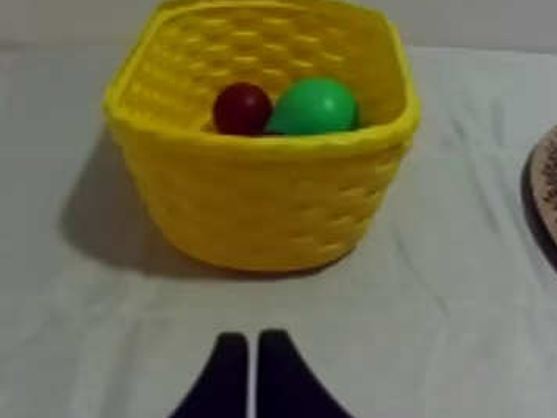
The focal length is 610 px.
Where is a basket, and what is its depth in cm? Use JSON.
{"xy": [262, 202], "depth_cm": 33.5}
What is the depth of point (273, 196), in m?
0.331
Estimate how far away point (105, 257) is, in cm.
40.3
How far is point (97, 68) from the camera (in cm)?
63.6
